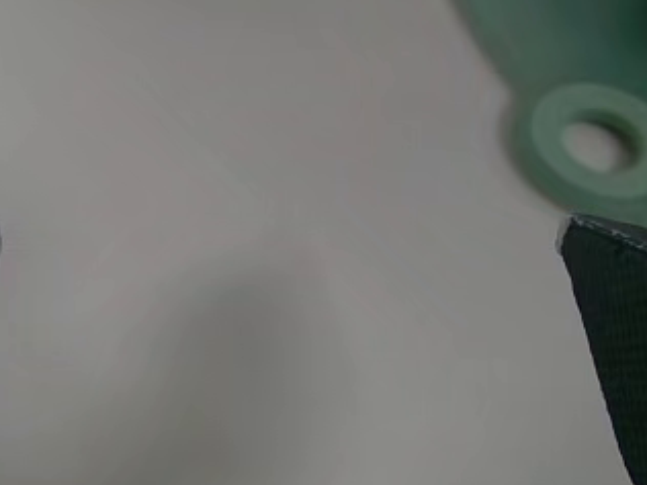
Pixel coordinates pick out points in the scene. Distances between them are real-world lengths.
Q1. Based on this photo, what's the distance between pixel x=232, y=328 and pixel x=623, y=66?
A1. 127 mm.

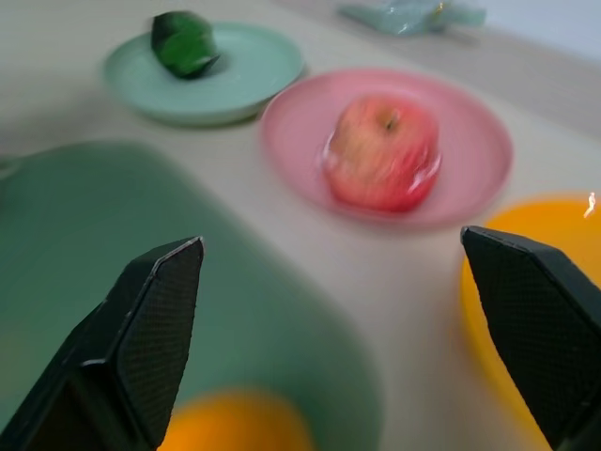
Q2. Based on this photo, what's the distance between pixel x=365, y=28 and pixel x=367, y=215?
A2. 353 mm.

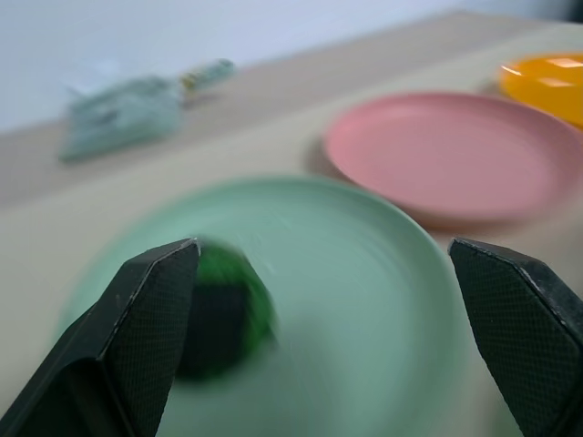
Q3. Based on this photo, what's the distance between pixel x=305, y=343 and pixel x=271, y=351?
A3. 17 mm.

